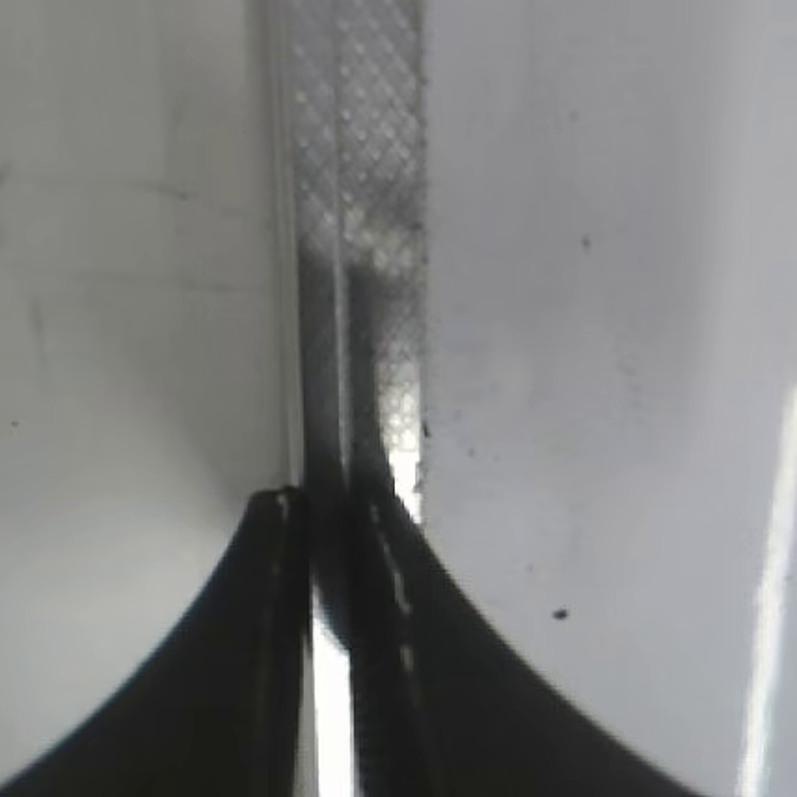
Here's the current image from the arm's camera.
Under 4.1 in from my fingertips to the blackboard @ x=593, y=276? Answer: yes
